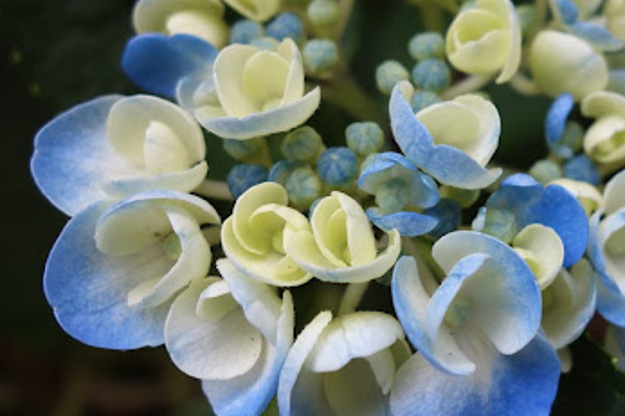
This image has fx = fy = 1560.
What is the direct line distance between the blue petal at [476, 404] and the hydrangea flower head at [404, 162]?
In the real scene, the blue petal at [476, 404] and the hydrangea flower head at [404, 162] are separated by 33 millimeters, point to point.
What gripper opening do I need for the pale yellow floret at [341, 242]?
The pale yellow floret at [341, 242] is roughly 14 millimeters across.
